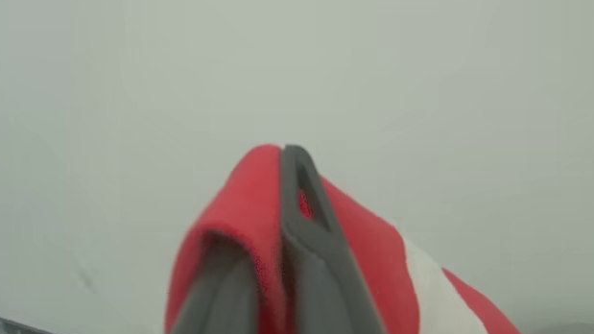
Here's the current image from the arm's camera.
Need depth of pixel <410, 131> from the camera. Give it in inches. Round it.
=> about 19 in
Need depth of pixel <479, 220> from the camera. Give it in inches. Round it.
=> about 20 in
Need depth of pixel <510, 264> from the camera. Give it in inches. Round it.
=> about 20 in
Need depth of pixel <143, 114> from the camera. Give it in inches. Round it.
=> about 22 in
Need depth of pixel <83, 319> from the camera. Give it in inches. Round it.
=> about 29 in
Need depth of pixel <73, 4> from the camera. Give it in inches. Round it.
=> about 21 in
